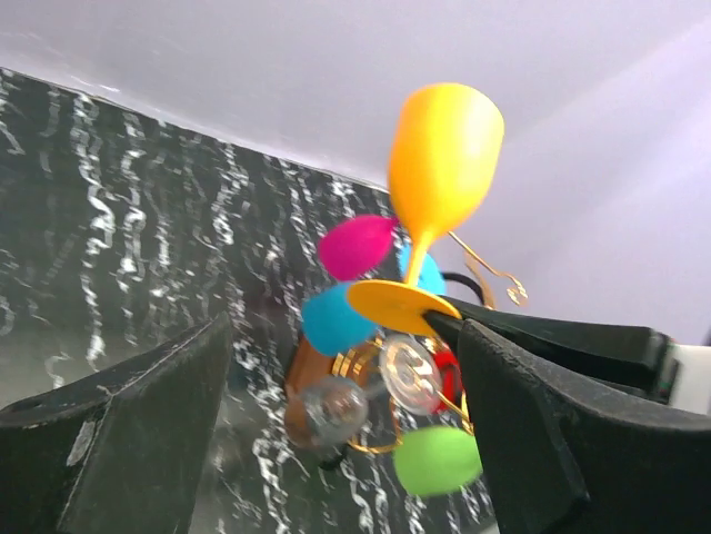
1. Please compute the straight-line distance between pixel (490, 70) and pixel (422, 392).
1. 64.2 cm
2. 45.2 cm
1
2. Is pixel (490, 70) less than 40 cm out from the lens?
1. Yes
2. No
2
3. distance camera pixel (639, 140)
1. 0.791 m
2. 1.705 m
1
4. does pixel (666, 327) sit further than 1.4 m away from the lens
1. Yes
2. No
2
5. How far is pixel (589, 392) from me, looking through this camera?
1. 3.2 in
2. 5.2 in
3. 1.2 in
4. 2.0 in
1
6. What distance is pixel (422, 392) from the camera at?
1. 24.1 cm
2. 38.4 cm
2
